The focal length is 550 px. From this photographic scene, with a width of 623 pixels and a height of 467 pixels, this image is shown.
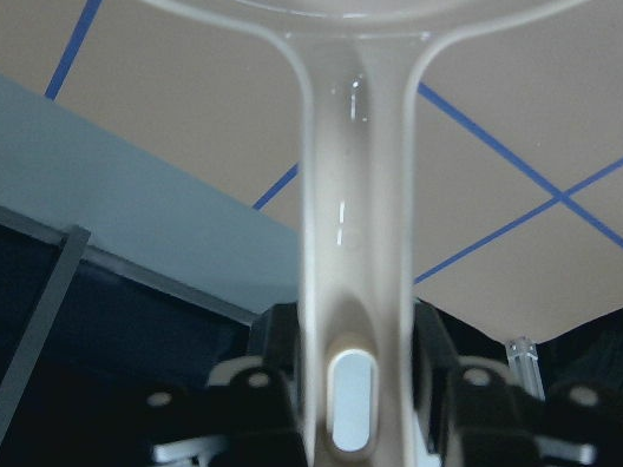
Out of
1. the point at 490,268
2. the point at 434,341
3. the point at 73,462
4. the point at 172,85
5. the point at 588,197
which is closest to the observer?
the point at 73,462

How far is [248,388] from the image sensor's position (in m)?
0.105

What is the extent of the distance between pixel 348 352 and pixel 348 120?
0.061m

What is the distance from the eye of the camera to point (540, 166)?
0.508m

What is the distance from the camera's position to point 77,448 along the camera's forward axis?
0.090 metres

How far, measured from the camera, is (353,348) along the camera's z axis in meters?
0.143

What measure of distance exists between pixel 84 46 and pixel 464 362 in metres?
0.440

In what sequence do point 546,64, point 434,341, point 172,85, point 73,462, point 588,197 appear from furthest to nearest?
point 588,197
point 172,85
point 546,64
point 434,341
point 73,462

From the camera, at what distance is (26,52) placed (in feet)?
1.507

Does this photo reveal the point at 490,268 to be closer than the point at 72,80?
No

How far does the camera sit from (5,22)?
1.449 feet

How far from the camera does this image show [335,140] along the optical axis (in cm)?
14.6

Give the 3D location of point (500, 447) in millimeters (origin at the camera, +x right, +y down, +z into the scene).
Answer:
(29, 33, 86)

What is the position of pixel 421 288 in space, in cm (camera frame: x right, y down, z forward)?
(12.9, 6.4, 64.1)

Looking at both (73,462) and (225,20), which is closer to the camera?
(73,462)

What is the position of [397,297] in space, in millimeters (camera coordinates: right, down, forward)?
(23, 17, 145)

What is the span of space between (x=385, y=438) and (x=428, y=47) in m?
0.105

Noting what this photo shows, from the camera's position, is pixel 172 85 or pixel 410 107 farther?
pixel 172 85

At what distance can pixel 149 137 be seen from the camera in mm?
507

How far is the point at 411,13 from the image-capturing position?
16.8cm

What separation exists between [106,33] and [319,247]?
0.375 meters

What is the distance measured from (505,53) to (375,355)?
36.5cm
